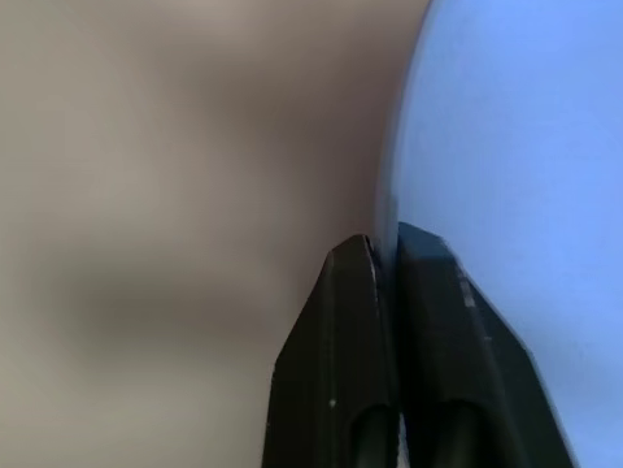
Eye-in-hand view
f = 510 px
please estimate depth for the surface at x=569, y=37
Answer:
~12.1 cm
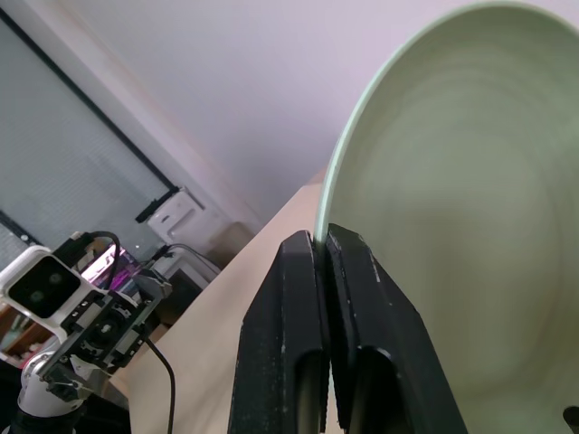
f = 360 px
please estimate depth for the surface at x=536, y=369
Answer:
~14.9 cm
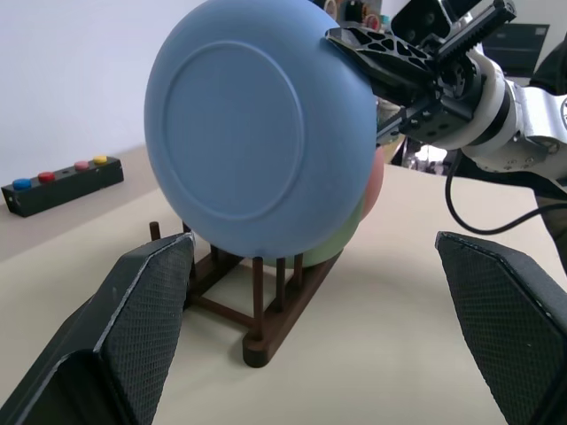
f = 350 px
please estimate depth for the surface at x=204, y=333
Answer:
~29.4 cm
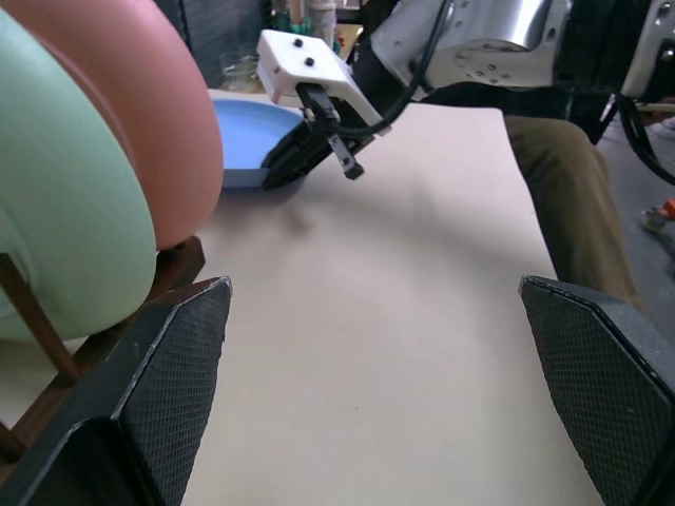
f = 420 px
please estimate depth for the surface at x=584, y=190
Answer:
~65.3 cm
